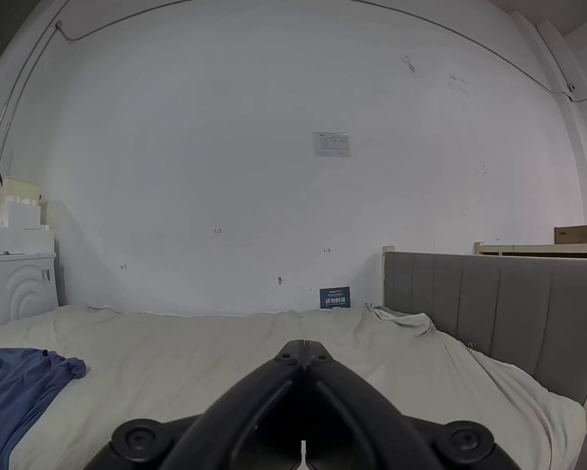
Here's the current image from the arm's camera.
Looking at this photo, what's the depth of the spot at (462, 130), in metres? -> It's about 1.457 metres away.
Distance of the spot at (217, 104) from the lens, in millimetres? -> About 1303 millimetres.
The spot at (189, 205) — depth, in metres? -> That's 1.265 metres.
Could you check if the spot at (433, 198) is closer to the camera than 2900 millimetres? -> Yes
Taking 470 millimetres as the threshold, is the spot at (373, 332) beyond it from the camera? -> Yes
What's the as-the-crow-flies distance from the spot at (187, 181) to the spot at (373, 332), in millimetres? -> It's about 1232 millimetres.
